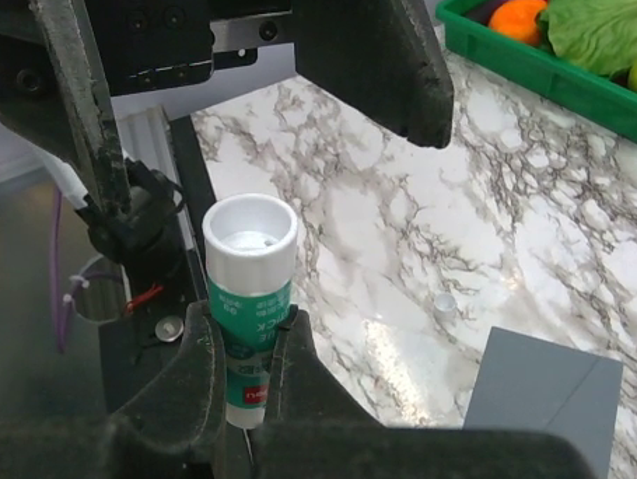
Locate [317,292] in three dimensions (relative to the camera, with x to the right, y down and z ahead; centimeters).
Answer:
(-0.2, 5.5, 57.2)

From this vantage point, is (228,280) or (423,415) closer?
(228,280)

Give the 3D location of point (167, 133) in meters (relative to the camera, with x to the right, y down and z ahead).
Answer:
(-0.213, -0.148, 0.763)

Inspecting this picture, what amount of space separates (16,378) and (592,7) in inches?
29.06

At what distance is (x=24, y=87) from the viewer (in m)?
0.134

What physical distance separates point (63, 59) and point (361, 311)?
478 mm

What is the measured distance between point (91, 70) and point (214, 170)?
2.032 feet

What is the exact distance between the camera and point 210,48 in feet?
0.531

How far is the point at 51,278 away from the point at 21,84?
56.0cm

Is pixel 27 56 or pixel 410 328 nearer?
pixel 27 56

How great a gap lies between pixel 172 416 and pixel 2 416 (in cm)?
55.7

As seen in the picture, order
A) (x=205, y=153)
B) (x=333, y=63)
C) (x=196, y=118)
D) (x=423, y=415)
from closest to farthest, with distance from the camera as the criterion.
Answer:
(x=333, y=63), (x=423, y=415), (x=205, y=153), (x=196, y=118)

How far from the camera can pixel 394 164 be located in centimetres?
66.3

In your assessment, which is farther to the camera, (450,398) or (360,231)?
(360,231)

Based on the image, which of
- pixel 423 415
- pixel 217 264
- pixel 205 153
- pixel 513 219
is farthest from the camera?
pixel 205 153

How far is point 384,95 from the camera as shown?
120mm

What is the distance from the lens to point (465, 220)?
0.599 meters

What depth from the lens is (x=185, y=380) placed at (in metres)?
0.096

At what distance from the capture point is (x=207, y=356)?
0.362 ft

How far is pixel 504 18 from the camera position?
0.705 m

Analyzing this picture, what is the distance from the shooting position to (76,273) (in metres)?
0.630

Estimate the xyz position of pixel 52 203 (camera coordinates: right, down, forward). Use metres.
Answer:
(-0.355, -0.048, 0.711)

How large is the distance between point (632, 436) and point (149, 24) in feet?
0.499
